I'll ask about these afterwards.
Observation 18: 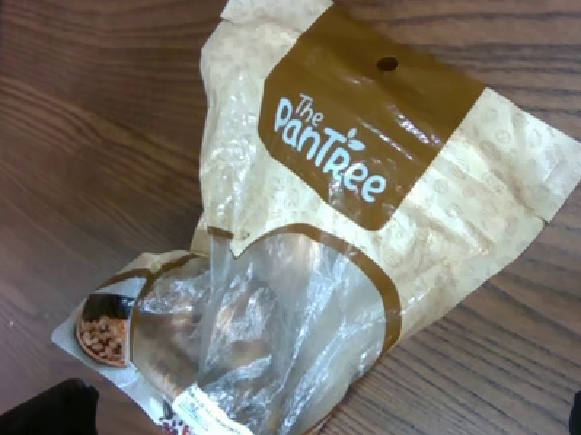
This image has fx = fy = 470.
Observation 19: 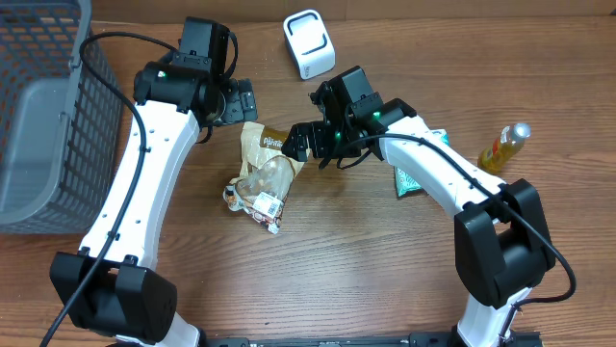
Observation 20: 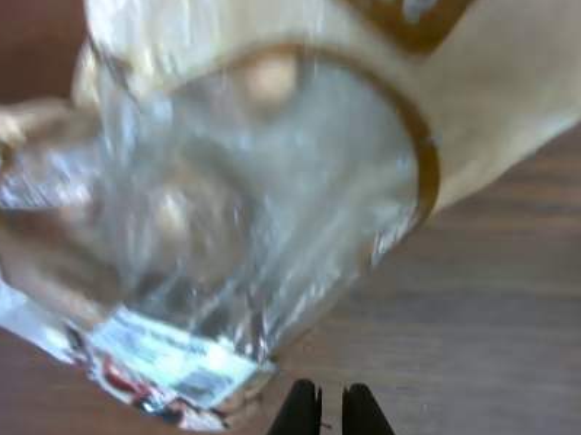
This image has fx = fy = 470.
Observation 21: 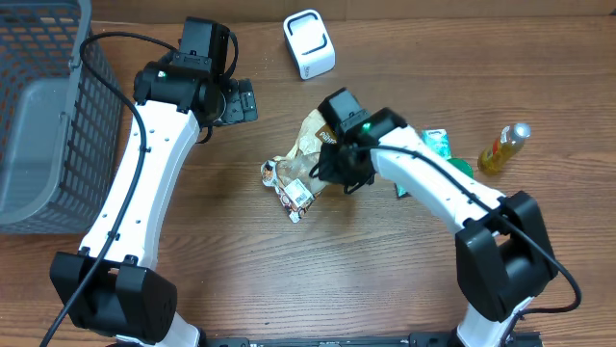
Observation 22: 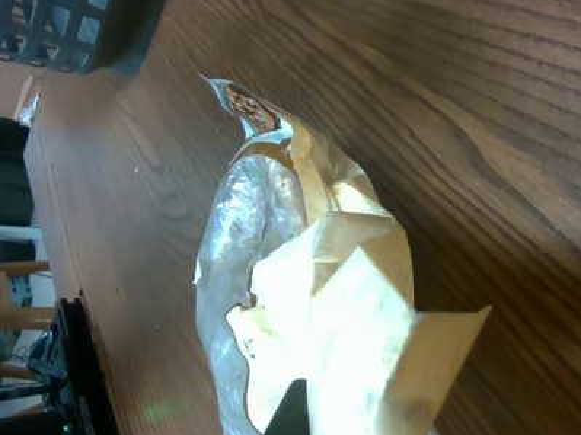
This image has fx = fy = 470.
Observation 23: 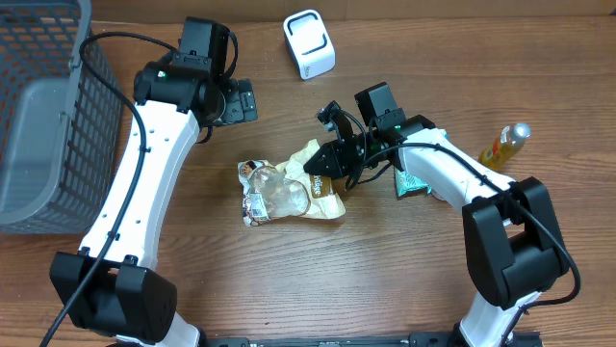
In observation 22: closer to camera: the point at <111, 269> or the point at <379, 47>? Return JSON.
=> {"value": "point at <379, 47>"}
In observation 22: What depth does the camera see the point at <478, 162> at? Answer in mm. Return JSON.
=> {"value_mm": 179}
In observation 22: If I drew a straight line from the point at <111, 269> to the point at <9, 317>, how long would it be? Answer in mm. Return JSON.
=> {"value_mm": 1768}
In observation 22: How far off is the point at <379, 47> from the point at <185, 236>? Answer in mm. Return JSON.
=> {"value_mm": 202}
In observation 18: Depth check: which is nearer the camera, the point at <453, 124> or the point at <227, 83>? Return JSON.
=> {"value": "point at <453, 124>"}
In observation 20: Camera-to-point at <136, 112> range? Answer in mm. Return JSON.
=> {"value_mm": 151}
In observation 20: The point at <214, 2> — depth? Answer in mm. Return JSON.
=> {"value_mm": 143}
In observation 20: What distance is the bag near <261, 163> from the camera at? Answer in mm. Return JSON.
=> {"value_mm": 146}
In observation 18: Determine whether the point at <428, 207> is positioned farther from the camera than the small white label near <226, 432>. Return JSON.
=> {"value": false}
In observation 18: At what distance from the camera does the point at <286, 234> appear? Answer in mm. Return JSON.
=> {"value_mm": 184}
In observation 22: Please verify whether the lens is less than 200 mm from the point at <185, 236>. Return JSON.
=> {"value": false}
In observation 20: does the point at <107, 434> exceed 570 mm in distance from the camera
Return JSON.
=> {"value": false}
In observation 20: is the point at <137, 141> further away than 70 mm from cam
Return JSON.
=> {"value": true}
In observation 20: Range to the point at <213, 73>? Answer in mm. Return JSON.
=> {"value_mm": 145}
